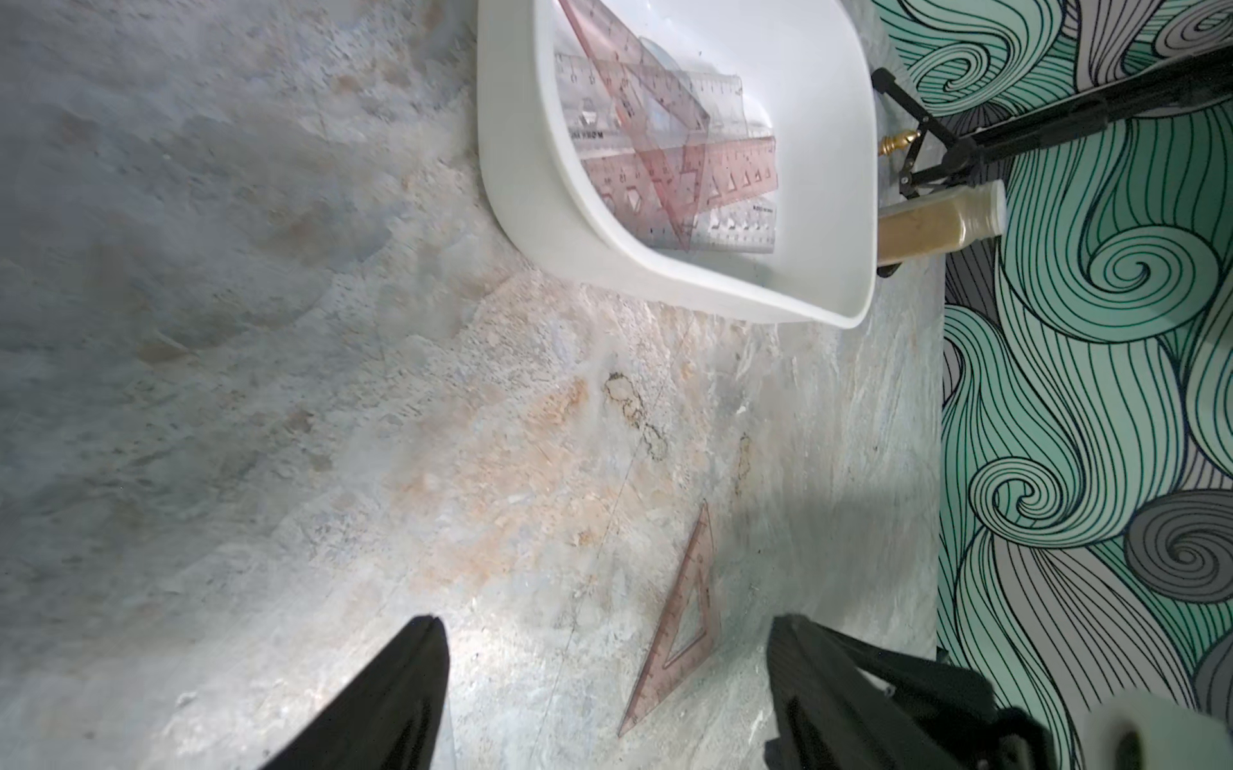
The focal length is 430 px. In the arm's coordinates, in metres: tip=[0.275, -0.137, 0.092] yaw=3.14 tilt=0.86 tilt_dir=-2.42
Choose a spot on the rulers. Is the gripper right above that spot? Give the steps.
Rulers: pixel (666, 133)
Going straight down, the gripper lands at: (457, 548)
Gap right in the picture ≈ 0.106 m
Gap up in the picture ≈ 0.187 m
Picture right, in the arm's axes = (cos(yaw), sin(yaw)) = (cos(3.14), sin(3.14)) = (-1.000, 0.002)
Picture up, in the arm's axes = (-sin(yaw), cos(yaw)) = (-0.002, -1.000)
Move = gap right × picture right + gap up × picture up = 0.106 × (-1.000, 0.002) + 0.187 × (-0.002, -1.000) = (-0.106, -0.187) m
Target = tip + move = (0.275, -0.137) + (-0.106, -0.187) = (0.169, -0.324) m
Distance to move = √((-0.106)² + (-0.187)²) = 0.215 m
Lined up (within 0.02 m)? 0.215 ≥ 0.02, so no
